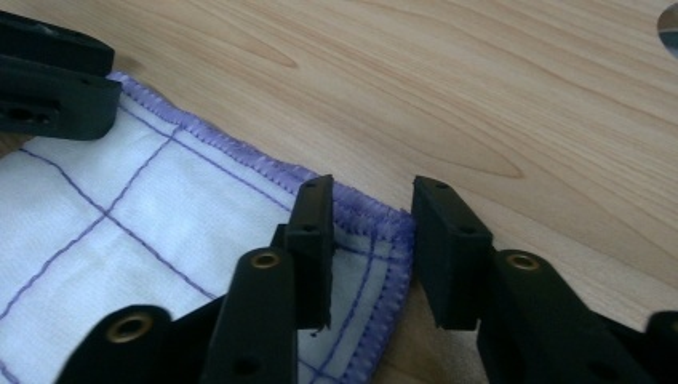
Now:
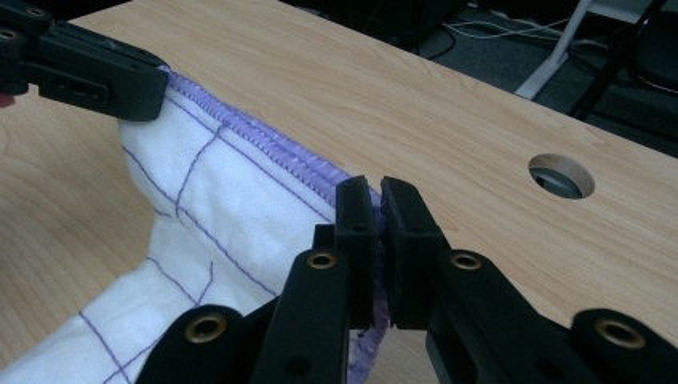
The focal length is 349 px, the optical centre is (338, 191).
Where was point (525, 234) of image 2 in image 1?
[666, 172]
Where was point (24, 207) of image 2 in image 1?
out of view
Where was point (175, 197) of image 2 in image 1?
moved
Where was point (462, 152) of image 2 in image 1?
[522, 17]
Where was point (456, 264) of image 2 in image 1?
on the gripper
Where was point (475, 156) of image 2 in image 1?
[547, 21]
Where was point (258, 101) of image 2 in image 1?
out of view
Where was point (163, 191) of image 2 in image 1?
moved
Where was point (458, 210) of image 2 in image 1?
[520, 134]
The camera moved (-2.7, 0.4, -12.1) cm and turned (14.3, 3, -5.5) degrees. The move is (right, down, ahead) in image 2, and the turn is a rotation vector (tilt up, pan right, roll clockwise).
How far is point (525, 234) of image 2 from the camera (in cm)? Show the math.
In image 1: (666, 172)
Lens distortion: small
Corrected for the turn = (666, 172) rotated by (-14.3, -3, 5.5) degrees = (638, 289)
Shift in x = 638 − 525 = 113 px
Pixels from centre = 638 − 338 = 300 px
Depth = (focal length × move right − pixels from centre × move ahead) / shift = (349 × (-2.7) − 300 × (-12.1)) / 113 = (-942.3 − (-3630)) / 113 = 2687.7 / 113 = 23.8 cm
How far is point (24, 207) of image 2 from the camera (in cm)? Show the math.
In image 1: out of view, so can't triangulate
Estimated depth ≈ 24.3 cm
